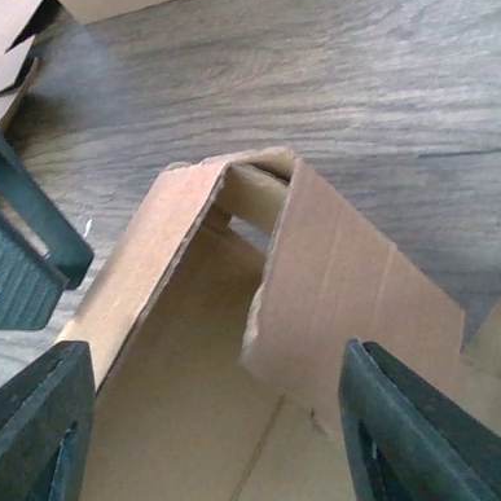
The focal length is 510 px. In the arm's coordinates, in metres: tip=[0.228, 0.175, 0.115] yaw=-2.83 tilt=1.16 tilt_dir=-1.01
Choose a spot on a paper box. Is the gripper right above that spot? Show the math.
Paper box: at (218, 335)
Where the gripper would land: (374, 460)
Error right in the picture ≈ -0.033 m
Error up in the picture ≈ 0.034 m
Picture right, in the arm's axes = (cos(yaw), sin(yaw)) = (cos(-2.83), sin(-2.83)) = (-0.952, -0.307)
Picture up, in the arm's axes = (-sin(yaw), cos(yaw)) = (0.307, -0.952)
Move = error right × picture right + error up × picture up = -0.033 × (-0.952, -0.307) + 0.034 × (0.307, -0.952) = (0.042, -0.022) m
Goal = tip + move = (0.228, 0.175) + (0.042, -0.022) = (0.270, 0.153) m
Length of the move = √(0.042² + (-0.022)²) = 0.047 m
Lined up (within 0.02 m)? 0.047 ≥ 0.02, so no
